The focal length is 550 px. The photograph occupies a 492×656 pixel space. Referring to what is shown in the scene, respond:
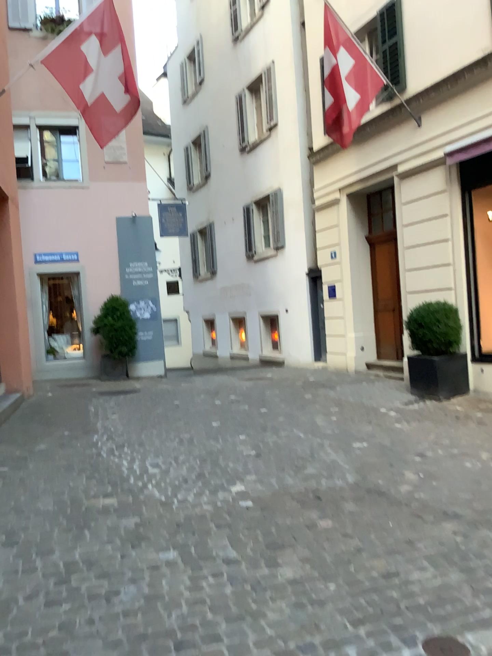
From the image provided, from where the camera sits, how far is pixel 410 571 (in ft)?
9.32

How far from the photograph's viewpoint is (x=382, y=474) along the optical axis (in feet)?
14.8

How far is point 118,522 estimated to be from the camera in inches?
136

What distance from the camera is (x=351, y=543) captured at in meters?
3.18

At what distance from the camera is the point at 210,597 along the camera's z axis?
2.54 meters

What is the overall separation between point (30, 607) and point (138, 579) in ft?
1.66

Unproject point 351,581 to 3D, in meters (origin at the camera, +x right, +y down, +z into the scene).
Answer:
(0.53, 1.30, 2.72)

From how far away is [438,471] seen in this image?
4.55 meters

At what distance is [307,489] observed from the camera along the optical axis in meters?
4.14

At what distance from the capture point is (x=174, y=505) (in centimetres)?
380

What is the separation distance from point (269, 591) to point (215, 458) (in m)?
2.42

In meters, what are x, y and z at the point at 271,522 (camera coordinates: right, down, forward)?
(0.17, 1.29, 3.49)

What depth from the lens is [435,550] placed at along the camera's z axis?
10.1 feet

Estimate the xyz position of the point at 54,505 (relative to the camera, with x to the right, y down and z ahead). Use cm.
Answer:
(-132, 128, 379)
